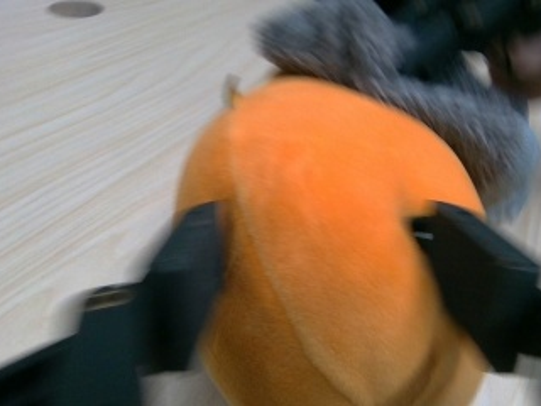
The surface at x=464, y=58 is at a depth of 6 inches.
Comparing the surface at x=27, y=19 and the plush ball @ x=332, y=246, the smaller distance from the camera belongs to the plush ball @ x=332, y=246.
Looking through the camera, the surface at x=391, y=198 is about 4 inches away.
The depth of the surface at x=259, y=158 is 4 inches.
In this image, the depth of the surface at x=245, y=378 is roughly 3 inches.
